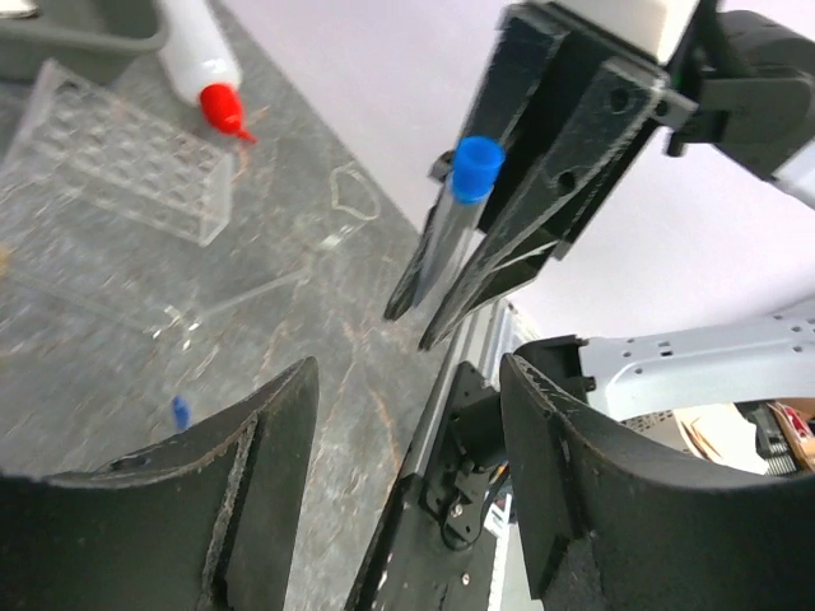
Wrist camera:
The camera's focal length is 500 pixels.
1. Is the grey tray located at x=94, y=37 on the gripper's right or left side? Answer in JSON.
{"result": "left"}
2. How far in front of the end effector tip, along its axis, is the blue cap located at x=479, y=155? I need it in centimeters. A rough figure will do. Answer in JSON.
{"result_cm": 4}
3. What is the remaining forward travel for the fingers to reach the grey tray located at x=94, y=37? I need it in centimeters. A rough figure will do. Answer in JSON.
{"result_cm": 26}
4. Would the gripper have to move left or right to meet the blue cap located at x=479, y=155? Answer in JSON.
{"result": "right"}
